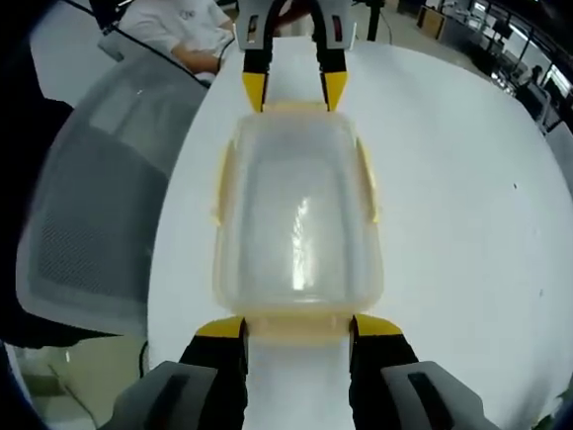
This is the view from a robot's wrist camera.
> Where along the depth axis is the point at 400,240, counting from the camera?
20.0 cm
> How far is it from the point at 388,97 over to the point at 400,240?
26.0 cm
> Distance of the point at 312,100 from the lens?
29.2 cm
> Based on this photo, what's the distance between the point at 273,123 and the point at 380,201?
14.8 cm
